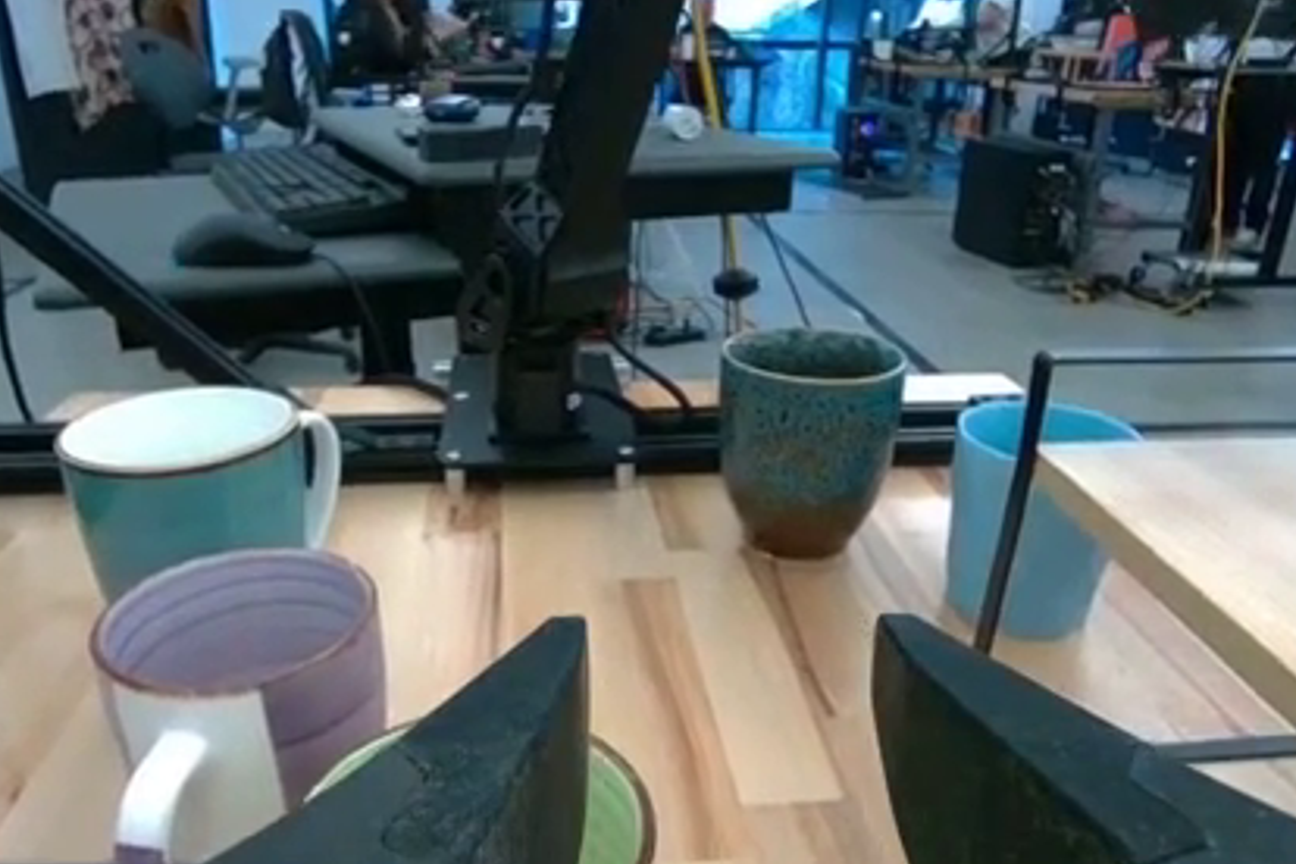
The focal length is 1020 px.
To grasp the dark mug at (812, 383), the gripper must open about 9.0 cm.
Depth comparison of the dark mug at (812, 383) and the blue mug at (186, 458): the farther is the dark mug.
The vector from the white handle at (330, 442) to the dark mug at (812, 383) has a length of 24.0 cm.
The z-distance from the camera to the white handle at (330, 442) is 49.8 cm.
